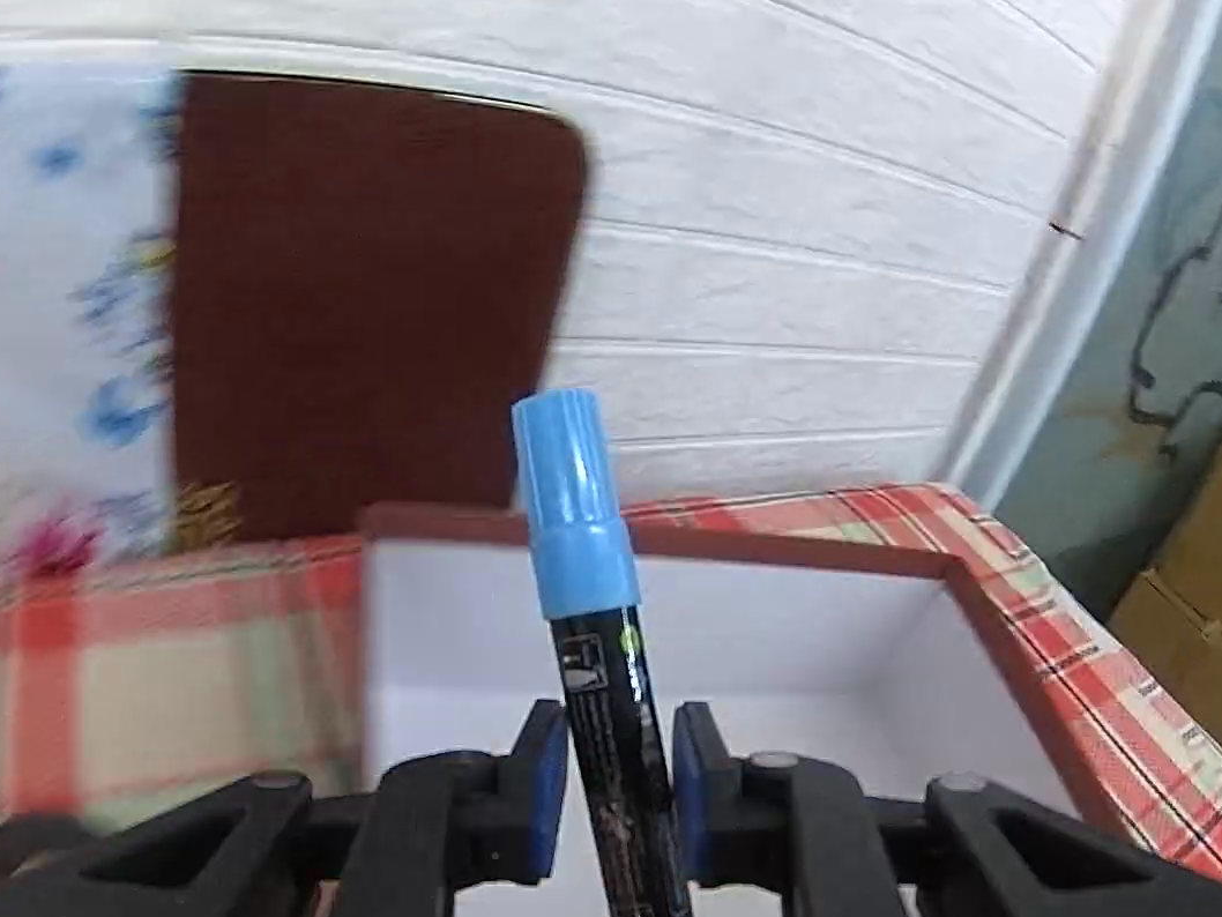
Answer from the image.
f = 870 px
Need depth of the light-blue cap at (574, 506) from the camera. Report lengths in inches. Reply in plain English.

Seen from the camera, the light-blue cap at (574, 506) lies at a depth of 5.0 inches.

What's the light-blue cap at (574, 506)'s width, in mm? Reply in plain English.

A grasp on the light-blue cap at (574, 506) requires a jaw opening of about 14 millimeters.

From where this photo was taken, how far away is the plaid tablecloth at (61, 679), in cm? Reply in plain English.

The estimated depth of the plaid tablecloth at (61, 679) from the camera is 30.8 centimeters.

